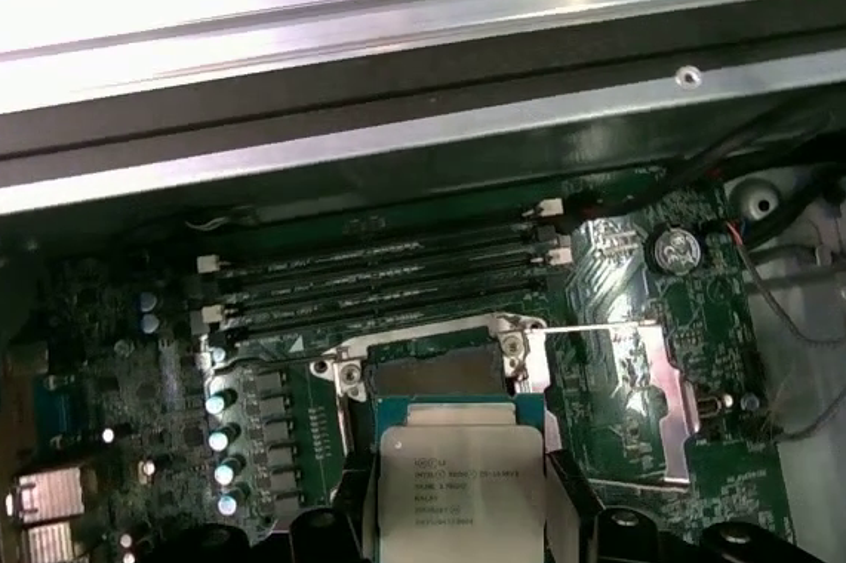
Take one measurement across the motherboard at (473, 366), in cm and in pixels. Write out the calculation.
True span ~ 30.8 cm
Edges: (35, 388), (756, 352)
Span in pixels = sqrt((756 - 35)**2 + (388 - 352)**2) = 722 px
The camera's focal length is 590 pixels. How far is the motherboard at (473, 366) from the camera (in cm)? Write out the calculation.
Depth = focal length * true span / span in pixels = 590 * 30.8 / 722 = 25.2 cm
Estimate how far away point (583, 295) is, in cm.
25.7
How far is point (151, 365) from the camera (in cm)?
24.9
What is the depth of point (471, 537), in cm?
14.2
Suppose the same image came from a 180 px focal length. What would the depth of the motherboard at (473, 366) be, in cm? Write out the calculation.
Depth = focal length * true span / span in pixels = 180 * 30.8 / 722 = 7.7 cm
